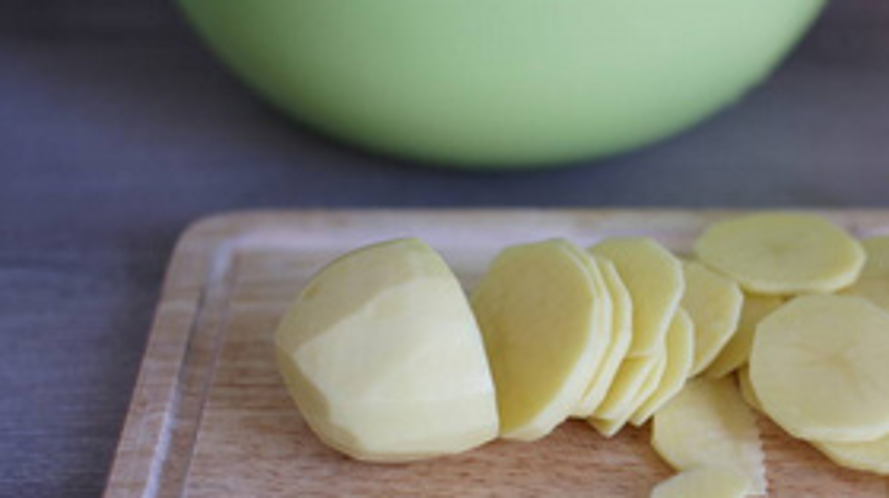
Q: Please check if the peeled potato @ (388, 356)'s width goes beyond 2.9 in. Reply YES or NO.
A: NO
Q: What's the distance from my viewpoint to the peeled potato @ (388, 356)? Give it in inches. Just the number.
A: 24.9
